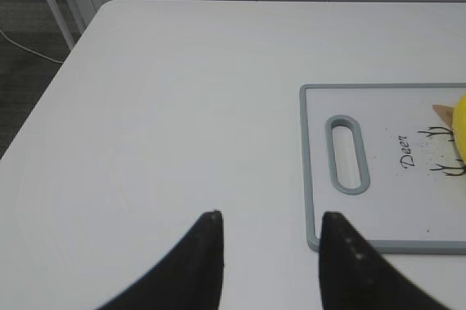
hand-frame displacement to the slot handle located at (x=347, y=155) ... right: 0.087 m, down: 0.100 m, forward: 0.303 m
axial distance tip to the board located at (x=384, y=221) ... 0.228 m
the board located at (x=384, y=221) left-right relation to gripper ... right
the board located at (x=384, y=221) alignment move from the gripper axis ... right: 0.110 m, down: 0.136 m
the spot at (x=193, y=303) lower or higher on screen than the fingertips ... lower
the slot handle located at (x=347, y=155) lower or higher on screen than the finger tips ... higher
